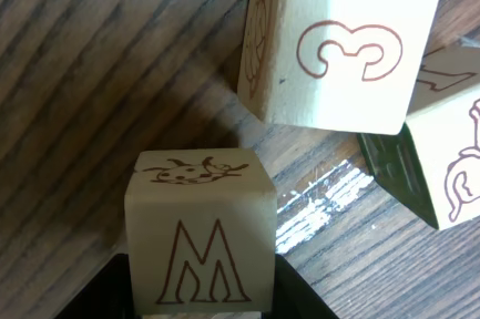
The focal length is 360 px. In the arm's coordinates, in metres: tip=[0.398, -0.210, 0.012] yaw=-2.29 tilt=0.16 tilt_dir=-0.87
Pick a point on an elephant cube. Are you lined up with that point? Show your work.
Elephant cube: at (458, 166)
Spot straight below the gripper: (185, 274)
Error right in the picture ≈ 0.057 m
Error up in the picture ≈ 0.035 m
Picture right, in the arm's axes = (cos(yaw), sin(yaw)) = (cos(-2.29), sin(-2.29)) = (-0.659, -0.752)
Picture up, in the arm's axes = (-sin(yaw), cos(yaw)) = (0.752, -0.659)
Move = error right × picture right + error up × picture up = 0.057 × (-0.659, -0.752) + 0.035 × (0.752, -0.659) = (-0.011, -0.066) m
Target = tip + move = (0.398, -0.210) + (-0.011, -0.066) = (0.387, -0.276) m
Distance to move = √((-0.011)² + (-0.066)²) = 0.067 m
Lined up (within 0.02 m)? 0.067 ≥ 0.02, so no
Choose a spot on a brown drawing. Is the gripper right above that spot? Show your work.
Brown drawing: at (204, 295)
Spot straight below the gripper: (185, 274)
Error right in the picture ≈ 0.005 m
Error up in the picture ≈ 0.007 m, ignoring height (the point only appears below the landing spot because of the viewpoint)
Picture right, in the arm's axes = (cos(yaw), sin(yaw)) = (cos(-2.29), sin(-2.29)) = (-0.659, -0.752)
Picture up, in the arm's axes = (-sin(yaw), cos(yaw)) = (0.752, -0.659)
Move = error right × picture right + error up × picture up = 0.005 × (-0.659, -0.752) + 0.007 × (0.752, -0.659) = (0.002, -0.008) m
Target = tip + move = (0.398, -0.210) + (0.002, -0.008) = (0.400, -0.218) m
Distance to move = √(0.002² + (-0.008)²) = 0.008 m
Lined up (within 0.02 m)? 0.008 < 0.02, so yes
